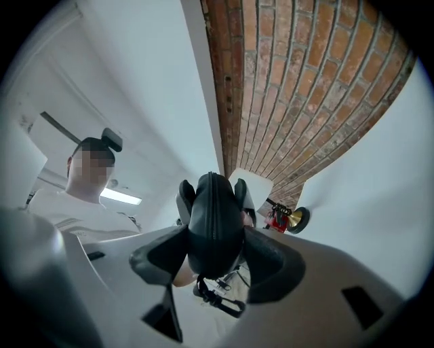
Determine the distance from point x=137, y=213 to point x=184, y=161. In feet, please. No need to be exact. Tell me briefly.
Answer: My estimate is 8 ft.
I'd like the distance from the camera to point x=143, y=127. In feet, please. No need to be exact. Tell me briefly.
Answer: Somewhere near 5 ft.
If I'm looking through this camera, how far away is point x=181, y=179 (feet)? No need to be exact. Tell me briefly.
Answer: The camera is 10 ft from point x=181, y=179.
Point x=137, y=213 is how far from the camera (feet)? No need to be exact. Tell me briefly.
Answer: Point x=137, y=213 sits about 9 ft away.
Do you think point x=254, y=177 or point x=156, y=91 is closer to the camera? Tell me briefly.
Answer: It looks like point x=254, y=177 is nearer.
Depth to point x=184, y=161, please. In feet, please. No need to be exact. Tell me briefly.
Answer: Somewhere near 7 ft.
Next, the distance between point x=143, y=127 and point x=264, y=211. In feet, please. No need to be exact. Tell me briefly.
Answer: I'd say 9 ft.
Tell me if point x=264, y=211 is nearer to the camera than 5 ft. Return a boolean.
Answer: False
